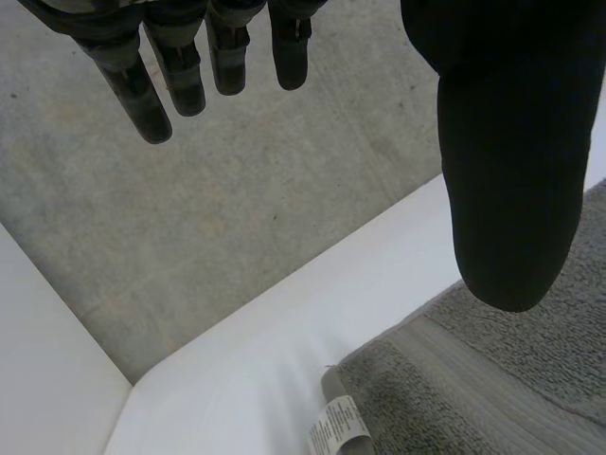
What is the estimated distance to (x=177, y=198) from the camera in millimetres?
619

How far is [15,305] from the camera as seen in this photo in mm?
475

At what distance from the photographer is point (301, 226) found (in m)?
0.67

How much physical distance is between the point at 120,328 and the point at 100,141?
0.31 meters

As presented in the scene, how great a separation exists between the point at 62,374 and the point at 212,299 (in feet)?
0.79

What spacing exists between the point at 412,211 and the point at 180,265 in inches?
15.72

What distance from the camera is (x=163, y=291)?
0.63m

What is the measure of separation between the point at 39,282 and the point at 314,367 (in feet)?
1.50

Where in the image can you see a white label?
(336, 431)

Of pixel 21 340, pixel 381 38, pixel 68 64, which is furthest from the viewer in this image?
pixel 381 38

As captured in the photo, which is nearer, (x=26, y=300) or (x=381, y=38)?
(x=26, y=300)

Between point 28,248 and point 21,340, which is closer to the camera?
point 21,340

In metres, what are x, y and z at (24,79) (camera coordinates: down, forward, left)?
(-0.228, 0.554, 0.421)

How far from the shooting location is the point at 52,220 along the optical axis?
1.910 ft

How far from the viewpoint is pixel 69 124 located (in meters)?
0.57

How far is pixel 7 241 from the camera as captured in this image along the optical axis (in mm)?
552

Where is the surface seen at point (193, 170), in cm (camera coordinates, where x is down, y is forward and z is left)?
(-10.1, 61.9, 18.4)

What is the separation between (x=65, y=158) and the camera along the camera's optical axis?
57.7 centimetres
